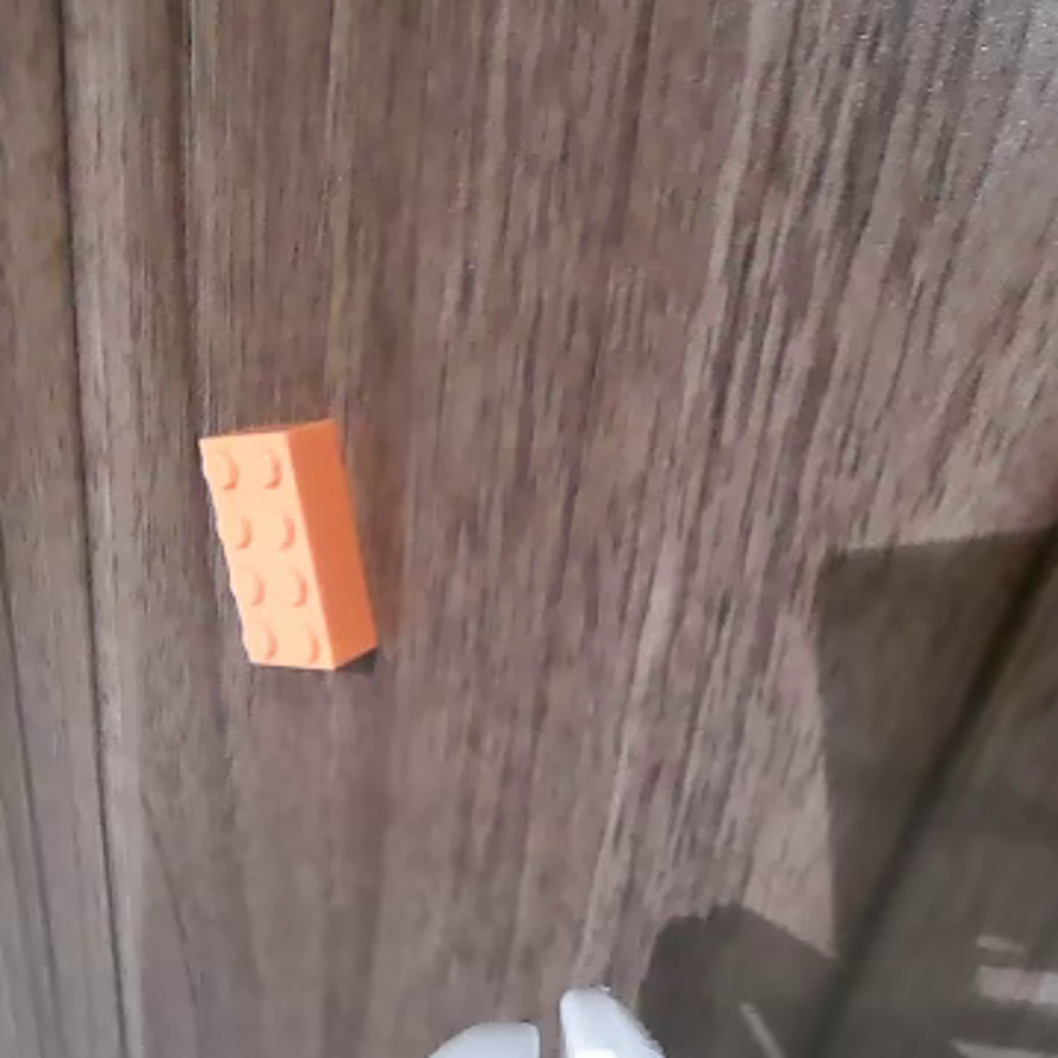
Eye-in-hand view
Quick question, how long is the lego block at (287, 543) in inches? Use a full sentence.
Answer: In the real world, the longest dimension of the lego block at (287, 543) is about 1.3 inches.
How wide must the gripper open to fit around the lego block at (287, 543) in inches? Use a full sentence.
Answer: Edge to edge, the lego block at (287, 543) spans 0.8 inches.
